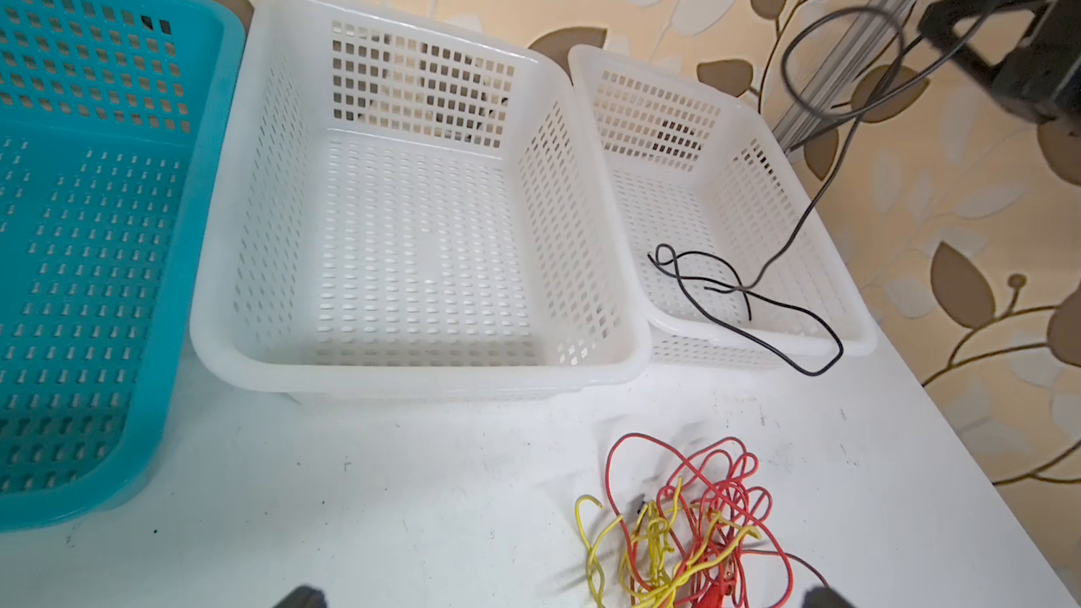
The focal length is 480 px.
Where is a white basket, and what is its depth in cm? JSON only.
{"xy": [411, 258], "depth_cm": 41.8}
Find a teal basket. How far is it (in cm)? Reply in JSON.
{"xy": [59, 72], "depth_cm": 34.4}
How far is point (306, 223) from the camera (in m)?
0.39
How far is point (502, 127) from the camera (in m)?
0.51
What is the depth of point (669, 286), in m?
0.52
